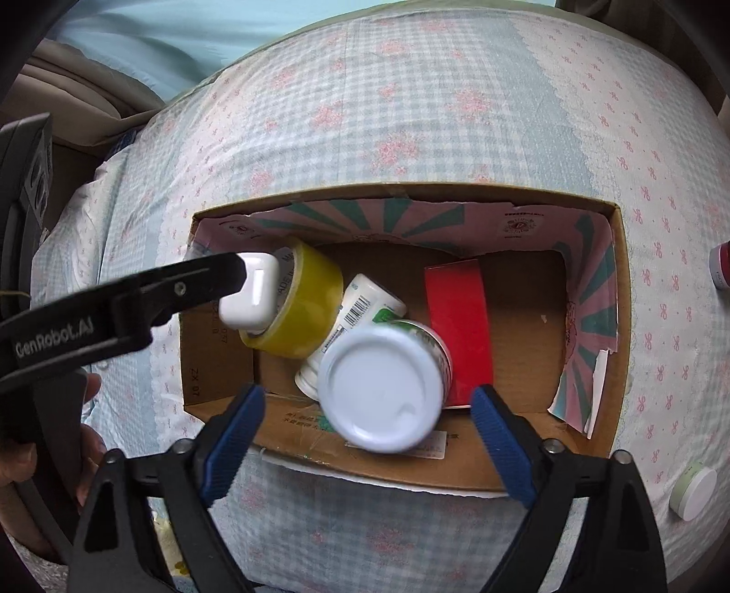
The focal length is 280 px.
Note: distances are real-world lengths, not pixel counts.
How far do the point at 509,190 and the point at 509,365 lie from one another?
141 mm

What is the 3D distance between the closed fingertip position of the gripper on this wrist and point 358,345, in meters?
0.025

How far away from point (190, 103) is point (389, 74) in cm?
47.9

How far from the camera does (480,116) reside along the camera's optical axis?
21.7 cm

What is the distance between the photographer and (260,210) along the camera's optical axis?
0.187 m

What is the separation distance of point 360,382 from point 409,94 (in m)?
0.306

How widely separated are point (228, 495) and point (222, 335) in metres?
0.242

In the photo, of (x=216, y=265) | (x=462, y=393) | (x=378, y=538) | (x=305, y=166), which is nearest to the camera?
(x=216, y=265)

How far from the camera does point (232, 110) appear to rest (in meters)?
0.343

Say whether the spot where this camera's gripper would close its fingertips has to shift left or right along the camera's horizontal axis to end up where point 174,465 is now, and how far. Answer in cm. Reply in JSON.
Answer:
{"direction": "left", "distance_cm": 5.8}

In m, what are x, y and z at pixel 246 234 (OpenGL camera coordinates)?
(-0.108, 0.071, -0.232)

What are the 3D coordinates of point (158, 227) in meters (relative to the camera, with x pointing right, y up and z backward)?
(-0.368, 0.151, -0.380)

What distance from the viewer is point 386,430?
133mm

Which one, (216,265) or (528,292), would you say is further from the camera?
(528,292)

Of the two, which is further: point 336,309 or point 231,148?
point 231,148

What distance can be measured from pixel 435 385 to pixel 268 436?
0.123 meters

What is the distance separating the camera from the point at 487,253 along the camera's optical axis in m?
0.213

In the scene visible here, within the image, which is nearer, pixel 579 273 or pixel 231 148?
pixel 579 273

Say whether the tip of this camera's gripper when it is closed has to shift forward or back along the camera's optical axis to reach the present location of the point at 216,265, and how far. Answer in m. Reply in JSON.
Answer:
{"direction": "back", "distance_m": 0.033}

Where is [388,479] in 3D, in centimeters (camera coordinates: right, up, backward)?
(1.3, -9.4, -13.8)

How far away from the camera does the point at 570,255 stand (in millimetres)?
174

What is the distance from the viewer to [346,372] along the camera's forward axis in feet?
0.475

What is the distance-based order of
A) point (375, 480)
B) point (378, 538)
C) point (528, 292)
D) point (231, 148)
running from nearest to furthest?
point (375, 480)
point (528, 292)
point (378, 538)
point (231, 148)

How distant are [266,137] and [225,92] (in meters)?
0.235

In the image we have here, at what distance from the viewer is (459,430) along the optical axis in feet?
0.587

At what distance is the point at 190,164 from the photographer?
36.3 cm

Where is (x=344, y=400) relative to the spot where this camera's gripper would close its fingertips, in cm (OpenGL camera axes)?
(-1.2, -1.0, -1.4)
